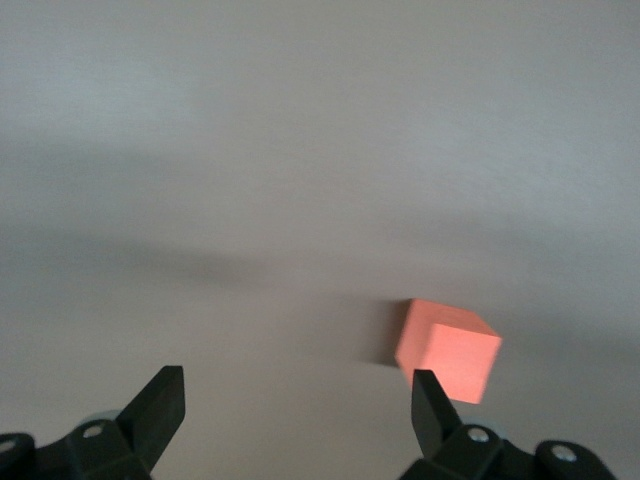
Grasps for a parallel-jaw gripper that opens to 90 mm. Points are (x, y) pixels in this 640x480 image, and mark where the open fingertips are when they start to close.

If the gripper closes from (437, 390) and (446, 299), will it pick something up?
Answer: Yes

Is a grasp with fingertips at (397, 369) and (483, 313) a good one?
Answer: Yes

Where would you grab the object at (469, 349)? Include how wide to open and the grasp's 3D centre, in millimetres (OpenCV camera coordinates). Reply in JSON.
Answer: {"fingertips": [[421, 383], [467, 298]], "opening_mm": 88, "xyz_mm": [106, 86, 340]}

